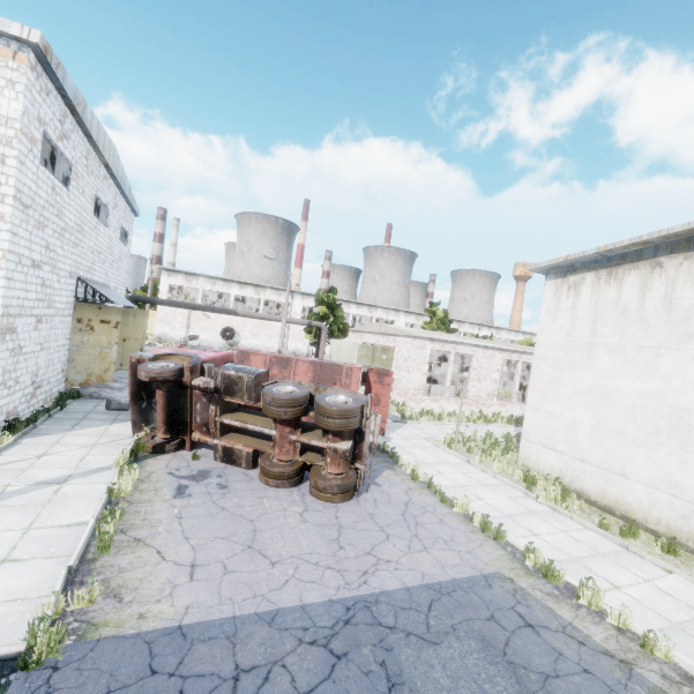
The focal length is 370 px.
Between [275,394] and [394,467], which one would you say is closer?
[275,394]

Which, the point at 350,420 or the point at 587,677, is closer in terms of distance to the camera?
the point at 587,677

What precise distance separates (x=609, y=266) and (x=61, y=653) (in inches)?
624

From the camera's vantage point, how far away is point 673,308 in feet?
34.0

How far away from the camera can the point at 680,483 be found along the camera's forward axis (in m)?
9.76

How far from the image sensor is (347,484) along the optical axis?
31.9 feet

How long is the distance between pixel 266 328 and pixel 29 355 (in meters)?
41.2

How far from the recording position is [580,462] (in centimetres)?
1233

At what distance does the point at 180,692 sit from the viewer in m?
4.35

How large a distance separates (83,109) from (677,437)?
876 inches

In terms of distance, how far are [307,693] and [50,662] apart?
315 centimetres

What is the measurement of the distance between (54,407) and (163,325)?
120ft

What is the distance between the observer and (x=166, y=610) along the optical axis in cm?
552

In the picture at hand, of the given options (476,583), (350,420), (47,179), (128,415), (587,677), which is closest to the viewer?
(587,677)

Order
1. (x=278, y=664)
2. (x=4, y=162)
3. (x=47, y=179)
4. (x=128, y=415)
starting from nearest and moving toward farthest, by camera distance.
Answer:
(x=278, y=664) → (x=4, y=162) → (x=47, y=179) → (x=128, y=415)

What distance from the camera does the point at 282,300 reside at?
5421 centimetres

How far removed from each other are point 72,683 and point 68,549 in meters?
2.91

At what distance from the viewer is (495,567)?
25.2 feet

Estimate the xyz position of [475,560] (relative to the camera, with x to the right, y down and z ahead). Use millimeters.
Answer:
(2752, 4590, 7852)

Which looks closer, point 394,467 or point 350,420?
point 350,420

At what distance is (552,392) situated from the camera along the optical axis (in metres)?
13.6

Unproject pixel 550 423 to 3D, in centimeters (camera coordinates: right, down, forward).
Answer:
(752, 283, 1353)

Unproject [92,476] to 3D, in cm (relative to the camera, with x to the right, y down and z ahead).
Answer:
(-645, 329, 948)
